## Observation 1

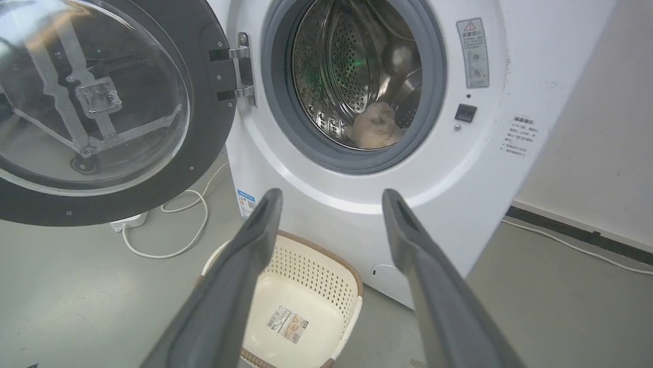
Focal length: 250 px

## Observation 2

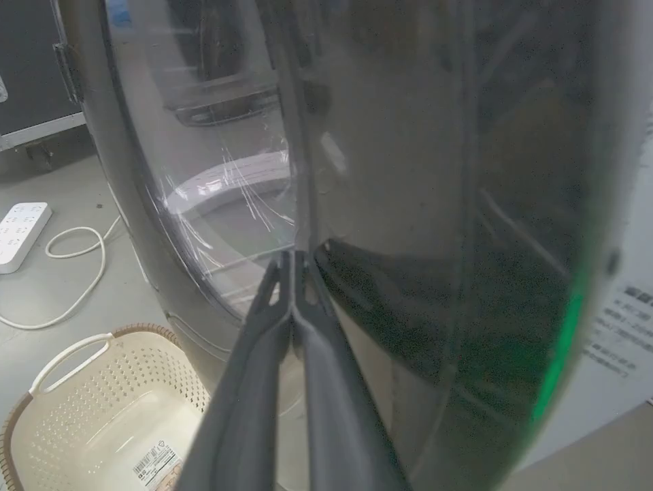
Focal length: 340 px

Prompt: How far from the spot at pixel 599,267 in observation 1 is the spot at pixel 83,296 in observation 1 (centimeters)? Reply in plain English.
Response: A string stretched from the spot at pixel 83,296 in observation 1 to the spot at pixel 599,267 in observation 1 would measure 146.1 cm.

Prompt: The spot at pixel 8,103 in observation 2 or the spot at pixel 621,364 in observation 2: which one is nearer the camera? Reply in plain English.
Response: Weighing the spot at pixel 8,103 in observation 2 against the spot at pixel 621,364 in observation 2 for camera distance, the nearer is the spot at pixel 621,364 in observation 2.

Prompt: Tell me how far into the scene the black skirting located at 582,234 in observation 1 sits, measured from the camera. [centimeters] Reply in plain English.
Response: The depth at the black skirting located at 582,234 in observation 1 is 77.6 cm.

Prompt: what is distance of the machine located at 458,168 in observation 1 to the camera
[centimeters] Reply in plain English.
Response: From the lens, the machine located at 458,168 in observation 1 is about 37.4 cm away.

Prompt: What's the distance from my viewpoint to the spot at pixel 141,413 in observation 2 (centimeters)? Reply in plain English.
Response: The distance from the camera to the spot at pixel 141,413 in observation 2 is 51.2 cm.

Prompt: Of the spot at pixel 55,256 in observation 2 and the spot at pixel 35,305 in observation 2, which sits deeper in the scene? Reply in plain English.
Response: Comparing how far the spot at pixel 55,256 in observation 2 and the spot at pixel 35,305 in observation 2 are from the camera, the farther is the spot at pixel 55,256 in observation 2.

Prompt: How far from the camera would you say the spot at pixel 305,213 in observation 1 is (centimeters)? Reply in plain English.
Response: As far as I can tell, the spot at pixel 305,213 in observation 1 is 61.0 cm from the camera.

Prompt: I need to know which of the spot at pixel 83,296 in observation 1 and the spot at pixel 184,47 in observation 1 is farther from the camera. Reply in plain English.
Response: Checking the spot at pixel 83,296 in observation 1 against the spot at pixel 184,47 in observation 1, the farther from the camera turns out to be the spot at pixel 83,296 in observation 1.

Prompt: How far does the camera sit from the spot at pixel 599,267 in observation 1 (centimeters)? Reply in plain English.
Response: The distance between the camera and the spot at pixel 599,267 in observation 1 comes out to 71.1 cm.

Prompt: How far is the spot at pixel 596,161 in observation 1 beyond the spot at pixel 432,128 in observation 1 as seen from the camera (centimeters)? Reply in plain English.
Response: Seen from the camera, the spot at pixel 596,161 in observation 1 lies further off than the spot at pixel 432,128 in observation 1 by about 30.0 cm.

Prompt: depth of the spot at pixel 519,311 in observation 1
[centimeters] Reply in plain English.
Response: As far as I can tell, the spot at pixel 519,311 in observation 1 is 60.7 cm from the camera.

